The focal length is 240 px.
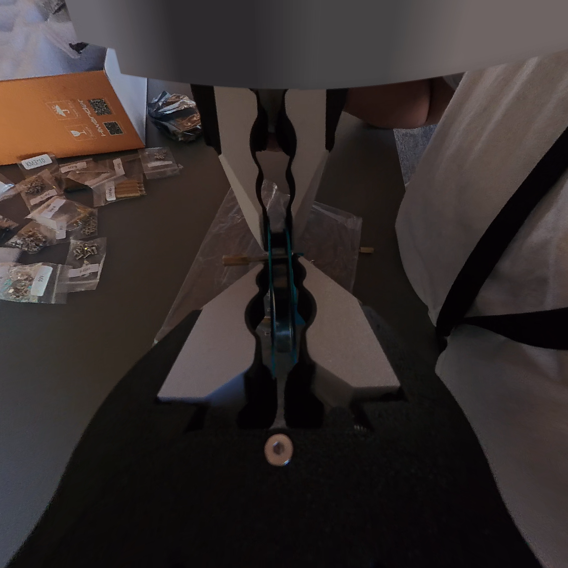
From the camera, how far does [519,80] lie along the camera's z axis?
0.139m

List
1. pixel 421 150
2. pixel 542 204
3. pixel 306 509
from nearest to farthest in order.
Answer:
pixel 306 509 < pixel 542 204 < pixel 421 150

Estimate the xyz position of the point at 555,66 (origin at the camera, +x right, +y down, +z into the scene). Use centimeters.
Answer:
(14.0, -11.2, 12.3)

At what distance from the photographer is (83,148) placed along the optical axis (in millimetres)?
311

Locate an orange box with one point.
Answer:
(61,113)

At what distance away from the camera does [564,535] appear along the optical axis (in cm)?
11.5

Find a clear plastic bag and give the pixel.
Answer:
(333,236)

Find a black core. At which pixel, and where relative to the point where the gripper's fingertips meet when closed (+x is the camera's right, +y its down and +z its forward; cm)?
[281, 310], offset (-0.1, 3.0, -1.6)

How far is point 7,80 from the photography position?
0.788ft

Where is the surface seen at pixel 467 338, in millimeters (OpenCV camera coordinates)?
(140, 42, 182)

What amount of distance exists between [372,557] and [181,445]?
39mm

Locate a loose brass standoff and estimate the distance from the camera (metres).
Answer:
(367, 249), 0.271 metres

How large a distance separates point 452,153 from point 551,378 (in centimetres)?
15.8

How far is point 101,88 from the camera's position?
0.262 metres

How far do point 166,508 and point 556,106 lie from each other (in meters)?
0.219

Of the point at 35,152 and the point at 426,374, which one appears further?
the point at 35,152

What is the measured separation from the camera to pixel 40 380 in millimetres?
208

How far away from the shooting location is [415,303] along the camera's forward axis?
252mm

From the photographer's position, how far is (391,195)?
0.314 m

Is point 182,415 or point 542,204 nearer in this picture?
point 182,415

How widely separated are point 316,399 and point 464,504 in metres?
0.176
